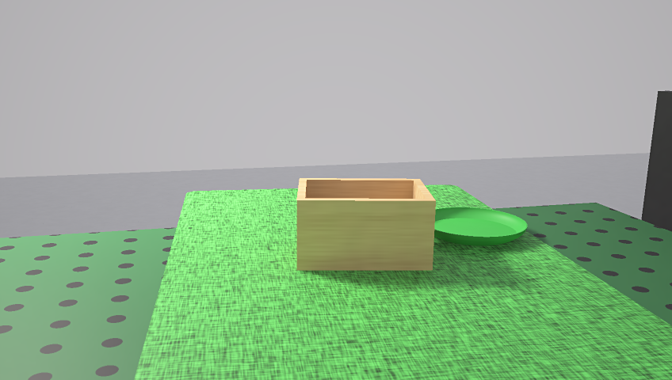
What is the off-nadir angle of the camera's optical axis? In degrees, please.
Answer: 77°
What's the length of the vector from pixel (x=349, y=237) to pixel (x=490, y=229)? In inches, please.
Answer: 9 inches
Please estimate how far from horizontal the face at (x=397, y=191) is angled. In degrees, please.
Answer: 90°
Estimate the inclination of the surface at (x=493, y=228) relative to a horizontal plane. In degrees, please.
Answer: 0°
